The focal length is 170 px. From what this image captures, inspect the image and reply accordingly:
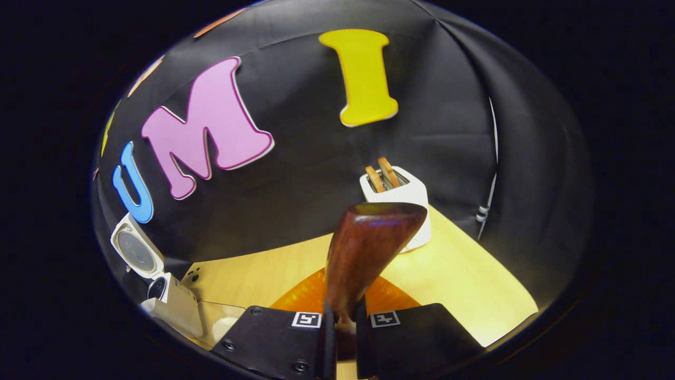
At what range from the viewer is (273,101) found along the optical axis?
0.284 meters

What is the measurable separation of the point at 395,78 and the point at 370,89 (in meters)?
0.085

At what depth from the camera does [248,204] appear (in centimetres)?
41.4

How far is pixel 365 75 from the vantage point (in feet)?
0.962

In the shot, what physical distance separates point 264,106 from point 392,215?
35.6cm

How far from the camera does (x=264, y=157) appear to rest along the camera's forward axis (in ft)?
1.163

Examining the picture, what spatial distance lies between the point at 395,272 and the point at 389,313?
29.8 centimetres

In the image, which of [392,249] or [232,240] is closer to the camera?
[392,249]

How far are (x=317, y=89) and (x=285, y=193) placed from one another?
0.299 meters

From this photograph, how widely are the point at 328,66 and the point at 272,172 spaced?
309 millimetres

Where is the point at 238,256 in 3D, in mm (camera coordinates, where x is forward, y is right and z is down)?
(535, -392, 269)

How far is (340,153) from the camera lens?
1.335 feet

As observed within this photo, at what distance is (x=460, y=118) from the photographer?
13.30 inches

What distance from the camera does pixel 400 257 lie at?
1.158 ft

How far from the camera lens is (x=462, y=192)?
0.451 meters

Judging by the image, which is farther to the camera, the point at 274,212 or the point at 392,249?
the point at 274,212

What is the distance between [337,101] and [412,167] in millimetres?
297

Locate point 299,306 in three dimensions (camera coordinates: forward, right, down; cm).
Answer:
(7.6, -2.3, 7.2)

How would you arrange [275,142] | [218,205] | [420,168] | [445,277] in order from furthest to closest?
[420,168], [218,205], [275,142], [445,277]

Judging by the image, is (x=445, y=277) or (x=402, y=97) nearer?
(x=445, y=277)

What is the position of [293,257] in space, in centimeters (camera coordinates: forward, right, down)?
(47.9, -14.0, 21.7)

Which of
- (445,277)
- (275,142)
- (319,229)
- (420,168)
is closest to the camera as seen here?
(445,277)

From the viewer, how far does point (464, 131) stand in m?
0.352
